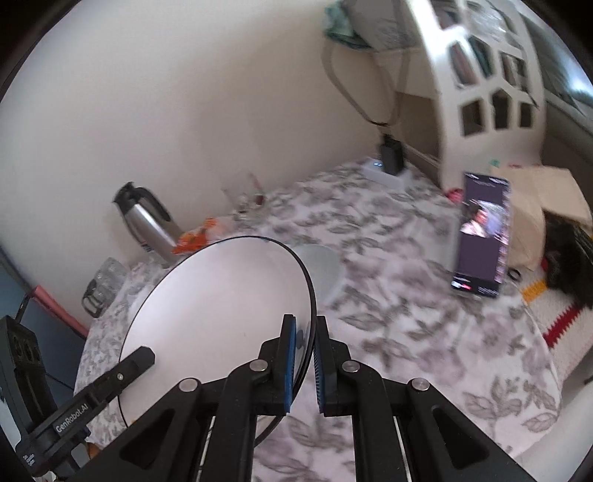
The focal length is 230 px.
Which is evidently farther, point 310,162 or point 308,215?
point 310,162

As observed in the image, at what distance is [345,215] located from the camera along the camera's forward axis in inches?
17.11

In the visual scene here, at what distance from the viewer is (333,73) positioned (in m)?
0.43

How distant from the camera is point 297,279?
0.14 meters

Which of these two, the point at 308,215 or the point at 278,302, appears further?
the point at 308,215

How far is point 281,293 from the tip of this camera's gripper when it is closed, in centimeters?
2.8

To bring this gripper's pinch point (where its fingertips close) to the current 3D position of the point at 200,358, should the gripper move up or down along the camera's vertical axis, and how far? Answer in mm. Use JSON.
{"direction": "down", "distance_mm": 40}

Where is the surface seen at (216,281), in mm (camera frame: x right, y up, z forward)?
(-72, -17, 185)

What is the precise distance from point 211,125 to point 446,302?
64.7 cm

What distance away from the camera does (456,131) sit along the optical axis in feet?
0.91

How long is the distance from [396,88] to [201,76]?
19.37 inches

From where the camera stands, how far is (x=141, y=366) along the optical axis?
0.13 metres

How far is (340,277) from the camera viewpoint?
28.9 cm

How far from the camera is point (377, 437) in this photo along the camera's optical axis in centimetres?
4.3

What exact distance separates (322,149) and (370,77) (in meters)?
0.26

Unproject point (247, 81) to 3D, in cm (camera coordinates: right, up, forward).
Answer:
(-13.4, 45.2, 42.7)

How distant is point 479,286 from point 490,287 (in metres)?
0.02

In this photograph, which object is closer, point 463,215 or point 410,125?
point 463,215

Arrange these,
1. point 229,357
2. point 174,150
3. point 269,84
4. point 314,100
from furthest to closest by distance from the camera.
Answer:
1. point 174,150
2. point 314,100
3. point 269,84
4. point 229,357

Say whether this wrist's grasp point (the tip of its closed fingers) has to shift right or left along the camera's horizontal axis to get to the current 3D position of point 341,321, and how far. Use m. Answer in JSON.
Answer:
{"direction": "right", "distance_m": 0.054}

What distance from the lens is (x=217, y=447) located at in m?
0.04

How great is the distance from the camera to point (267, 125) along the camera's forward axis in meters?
0.52

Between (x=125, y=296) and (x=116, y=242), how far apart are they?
255 mm

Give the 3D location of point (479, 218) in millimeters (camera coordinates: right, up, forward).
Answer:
(227, 55, 220)

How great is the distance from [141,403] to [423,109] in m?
0.79

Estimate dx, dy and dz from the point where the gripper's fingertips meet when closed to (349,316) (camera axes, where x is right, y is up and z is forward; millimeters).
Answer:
(65, -38, 168)

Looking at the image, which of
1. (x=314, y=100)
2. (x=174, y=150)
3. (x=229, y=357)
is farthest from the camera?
(x=174, y=150)
